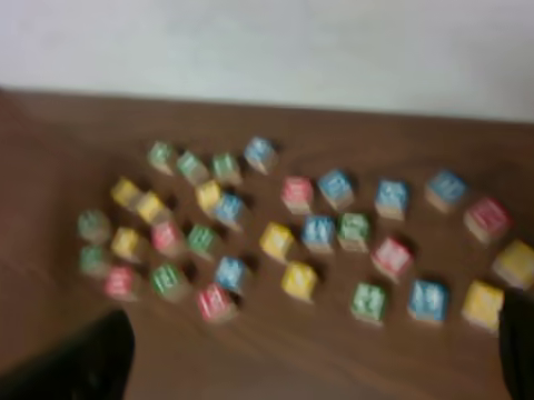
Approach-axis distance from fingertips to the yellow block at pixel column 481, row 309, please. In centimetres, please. Around 19.5 cm.
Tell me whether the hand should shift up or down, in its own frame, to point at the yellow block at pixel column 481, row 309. Down.
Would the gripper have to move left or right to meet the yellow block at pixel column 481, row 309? Right.
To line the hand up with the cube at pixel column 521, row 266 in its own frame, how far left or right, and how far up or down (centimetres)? Right 20.8 cm and down 13.3 cm.
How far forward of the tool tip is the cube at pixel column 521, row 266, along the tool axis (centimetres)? Around 21.9 cm.
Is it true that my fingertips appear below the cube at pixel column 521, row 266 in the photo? Yes.
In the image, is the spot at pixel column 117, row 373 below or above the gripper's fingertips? Below.
